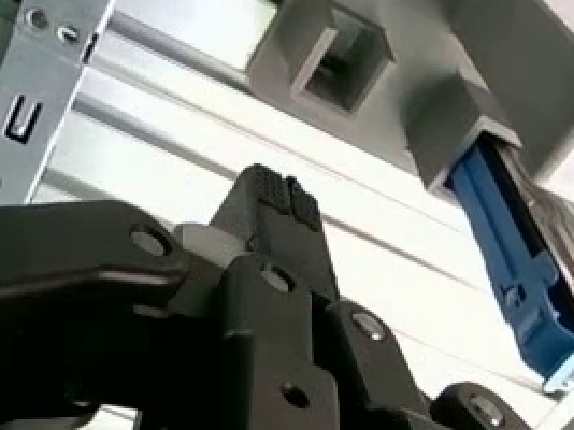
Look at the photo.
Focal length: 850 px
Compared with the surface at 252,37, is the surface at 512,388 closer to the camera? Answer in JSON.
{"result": false}
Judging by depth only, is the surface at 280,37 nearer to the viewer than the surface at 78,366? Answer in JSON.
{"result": false}
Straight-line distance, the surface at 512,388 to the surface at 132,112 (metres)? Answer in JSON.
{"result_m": 0.250}
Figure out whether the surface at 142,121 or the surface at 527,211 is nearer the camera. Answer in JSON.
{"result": "surface at 527,211"}
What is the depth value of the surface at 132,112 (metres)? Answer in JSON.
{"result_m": 0.373}
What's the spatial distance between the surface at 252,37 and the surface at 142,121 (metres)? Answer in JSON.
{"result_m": 0.061}
